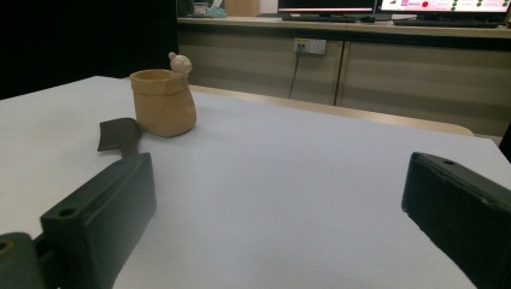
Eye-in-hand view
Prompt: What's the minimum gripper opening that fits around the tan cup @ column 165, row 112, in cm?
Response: 7.5 cm

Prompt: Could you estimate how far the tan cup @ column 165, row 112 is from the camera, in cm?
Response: 34.2 cm

